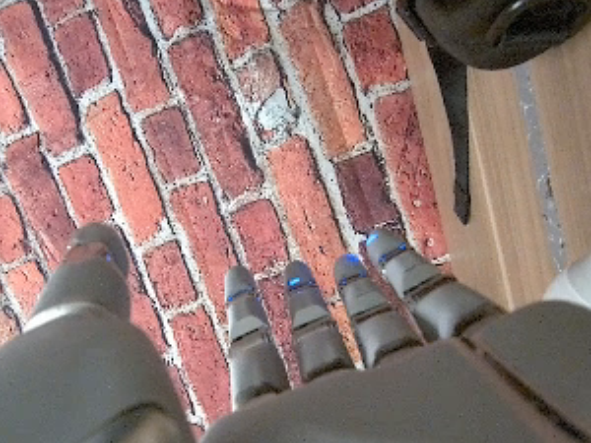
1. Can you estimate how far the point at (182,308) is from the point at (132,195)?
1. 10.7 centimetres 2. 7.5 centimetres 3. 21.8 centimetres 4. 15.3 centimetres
4.
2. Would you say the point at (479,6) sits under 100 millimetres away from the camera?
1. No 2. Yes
1.
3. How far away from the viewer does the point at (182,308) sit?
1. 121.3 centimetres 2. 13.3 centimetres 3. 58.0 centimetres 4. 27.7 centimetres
3.
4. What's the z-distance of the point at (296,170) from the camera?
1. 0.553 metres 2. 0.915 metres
1.
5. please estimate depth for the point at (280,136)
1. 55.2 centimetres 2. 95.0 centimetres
1.
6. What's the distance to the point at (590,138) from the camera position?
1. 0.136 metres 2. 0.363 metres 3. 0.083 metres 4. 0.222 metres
4.
